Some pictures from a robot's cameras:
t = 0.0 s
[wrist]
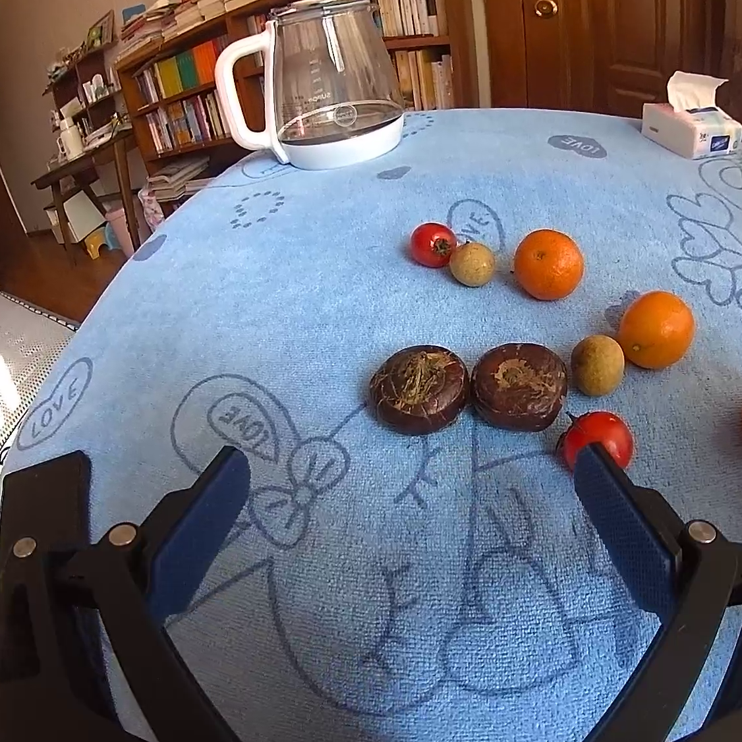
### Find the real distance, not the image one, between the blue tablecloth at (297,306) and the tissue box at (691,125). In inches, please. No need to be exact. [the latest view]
18 inches

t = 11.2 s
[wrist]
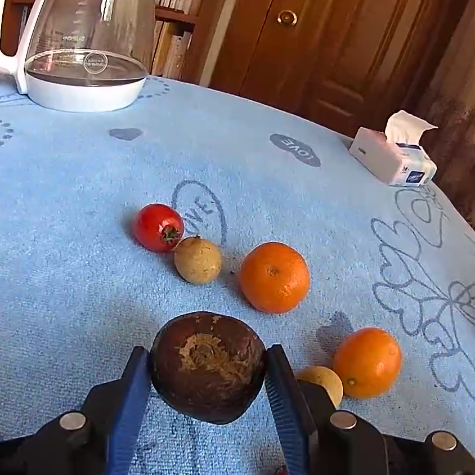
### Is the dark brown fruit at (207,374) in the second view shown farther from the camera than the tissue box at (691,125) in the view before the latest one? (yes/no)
no

